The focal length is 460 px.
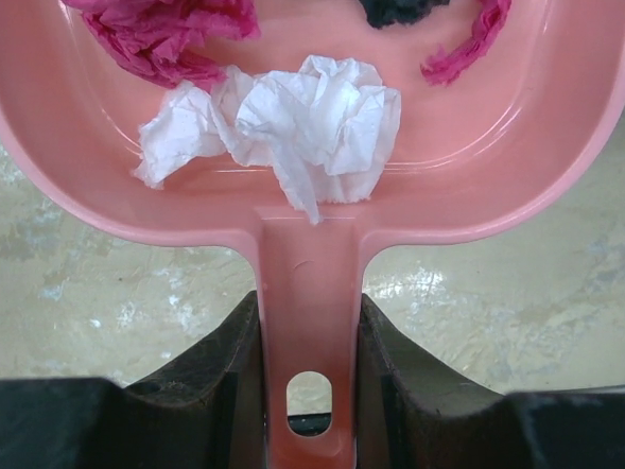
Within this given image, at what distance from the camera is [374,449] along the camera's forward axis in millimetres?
83

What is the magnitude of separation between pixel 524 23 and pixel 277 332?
0.333 ft

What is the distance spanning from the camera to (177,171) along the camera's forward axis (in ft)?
0.411

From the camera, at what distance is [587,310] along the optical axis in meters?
0.414

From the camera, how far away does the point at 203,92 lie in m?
0.118

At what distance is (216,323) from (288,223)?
32.9 centimetres

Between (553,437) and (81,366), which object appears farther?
(81,366)

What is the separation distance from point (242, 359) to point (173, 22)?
0.081 m

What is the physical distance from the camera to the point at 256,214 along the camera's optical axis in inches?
4.43

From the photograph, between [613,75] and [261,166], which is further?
[261,166]

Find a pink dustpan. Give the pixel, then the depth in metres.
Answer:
(308,294), 0.114 metres

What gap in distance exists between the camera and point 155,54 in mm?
113

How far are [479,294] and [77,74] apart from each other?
14.69 inches

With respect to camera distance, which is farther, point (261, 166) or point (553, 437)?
point (261, 166)

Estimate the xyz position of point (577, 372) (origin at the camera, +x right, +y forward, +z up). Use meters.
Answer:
(0.248, 0.422, -0.129)

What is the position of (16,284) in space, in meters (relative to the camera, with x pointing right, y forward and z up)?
(-0.268, 0.414, -0.046)

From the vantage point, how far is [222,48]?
12.1 cm

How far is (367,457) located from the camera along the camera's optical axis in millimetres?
93
